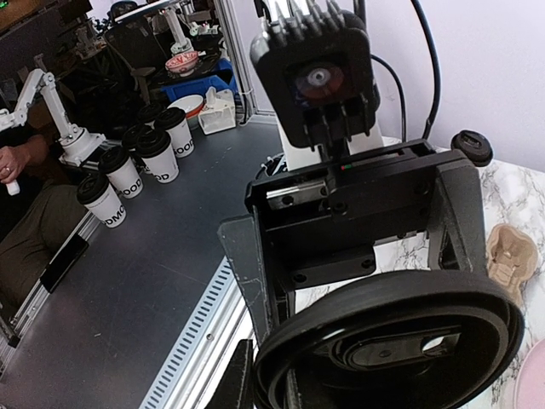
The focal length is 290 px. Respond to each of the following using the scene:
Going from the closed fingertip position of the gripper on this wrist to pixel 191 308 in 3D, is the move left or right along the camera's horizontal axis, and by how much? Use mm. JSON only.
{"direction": "left", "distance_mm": 130}

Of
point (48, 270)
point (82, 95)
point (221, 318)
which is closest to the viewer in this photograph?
point (221, 318)

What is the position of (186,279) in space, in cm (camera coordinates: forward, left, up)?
(51.8, 14.7, -14.0)

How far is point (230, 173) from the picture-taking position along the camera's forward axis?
2.250 ft

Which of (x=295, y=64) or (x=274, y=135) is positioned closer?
(x=295, y=64)

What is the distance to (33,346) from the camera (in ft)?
1.480

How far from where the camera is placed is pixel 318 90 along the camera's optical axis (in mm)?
94

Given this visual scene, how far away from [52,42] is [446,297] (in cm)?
343.2

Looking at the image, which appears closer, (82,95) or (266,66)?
(266,66)

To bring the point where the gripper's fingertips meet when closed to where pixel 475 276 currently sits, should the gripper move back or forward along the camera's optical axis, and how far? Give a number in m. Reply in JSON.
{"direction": "back", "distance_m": 0.039}

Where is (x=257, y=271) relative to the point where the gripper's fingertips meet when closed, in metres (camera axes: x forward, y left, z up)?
(0.023, 0.004, 0.024)

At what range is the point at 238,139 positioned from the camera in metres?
0.771

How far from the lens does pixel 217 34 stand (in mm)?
1068

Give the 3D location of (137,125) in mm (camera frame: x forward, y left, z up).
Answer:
(694, 331, 199)

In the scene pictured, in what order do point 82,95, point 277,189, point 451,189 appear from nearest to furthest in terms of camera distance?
point 451,189 < point 277,189 < point 82,95

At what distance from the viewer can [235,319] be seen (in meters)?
0.451

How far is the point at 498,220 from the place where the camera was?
1.512ft

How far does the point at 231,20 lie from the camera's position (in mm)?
640

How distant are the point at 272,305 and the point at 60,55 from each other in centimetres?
340.4

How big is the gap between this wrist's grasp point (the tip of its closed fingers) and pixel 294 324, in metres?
0.036

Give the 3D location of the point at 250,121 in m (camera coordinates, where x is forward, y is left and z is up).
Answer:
(0.819, 0.043, 0.232)

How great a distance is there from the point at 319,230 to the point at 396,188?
46 mm

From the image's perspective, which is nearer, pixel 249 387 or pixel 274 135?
pixel 249 387

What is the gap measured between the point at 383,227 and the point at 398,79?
1.926ft

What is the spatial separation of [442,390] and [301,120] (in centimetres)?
12.2

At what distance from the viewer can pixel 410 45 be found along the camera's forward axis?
519 millimetres

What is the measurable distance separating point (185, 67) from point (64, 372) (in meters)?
0.885
